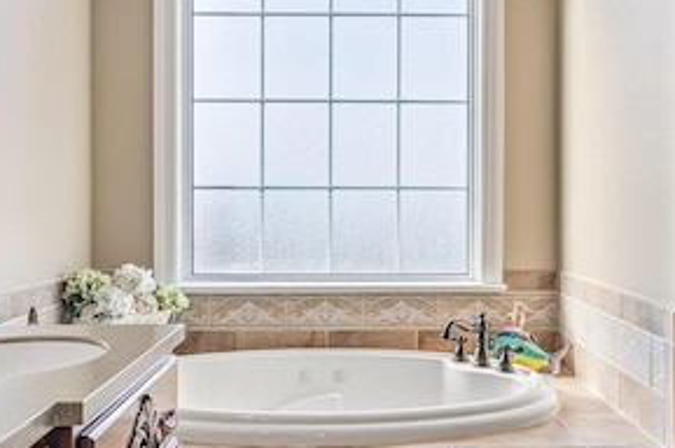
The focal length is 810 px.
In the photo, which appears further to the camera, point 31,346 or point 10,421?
point 31,346

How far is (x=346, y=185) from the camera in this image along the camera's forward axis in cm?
328

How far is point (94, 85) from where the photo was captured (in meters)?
3.20

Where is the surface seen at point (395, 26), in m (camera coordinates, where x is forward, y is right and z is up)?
(3.27, 0.24, 0.80)

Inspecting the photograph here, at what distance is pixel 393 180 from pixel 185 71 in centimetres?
94

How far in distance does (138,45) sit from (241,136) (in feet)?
1.73

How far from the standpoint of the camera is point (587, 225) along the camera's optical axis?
276 cm

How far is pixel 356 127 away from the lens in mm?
3285

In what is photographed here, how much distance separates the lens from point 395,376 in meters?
3.01

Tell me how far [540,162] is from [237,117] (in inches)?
48.3

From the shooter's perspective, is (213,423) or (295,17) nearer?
(213,423)

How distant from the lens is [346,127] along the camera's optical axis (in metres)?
3.28

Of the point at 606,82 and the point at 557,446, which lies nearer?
the point at 557,446

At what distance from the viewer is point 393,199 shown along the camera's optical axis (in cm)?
327

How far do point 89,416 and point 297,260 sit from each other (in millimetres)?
2087

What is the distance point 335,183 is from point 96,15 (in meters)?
1.13

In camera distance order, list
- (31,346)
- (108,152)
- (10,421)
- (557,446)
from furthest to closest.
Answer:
(108,152) → (557,446) → (31,346) → (10,421)

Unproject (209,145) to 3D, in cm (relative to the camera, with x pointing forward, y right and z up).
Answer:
(329, -51, 32)

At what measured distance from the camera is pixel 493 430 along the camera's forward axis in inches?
85.5

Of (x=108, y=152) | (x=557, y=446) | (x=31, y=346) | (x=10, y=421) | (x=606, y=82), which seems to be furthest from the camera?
(x=108, y=152)

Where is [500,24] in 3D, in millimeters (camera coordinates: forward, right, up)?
(3132, 643, 784)

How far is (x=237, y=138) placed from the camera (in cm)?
329

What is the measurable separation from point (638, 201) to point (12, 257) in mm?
1826
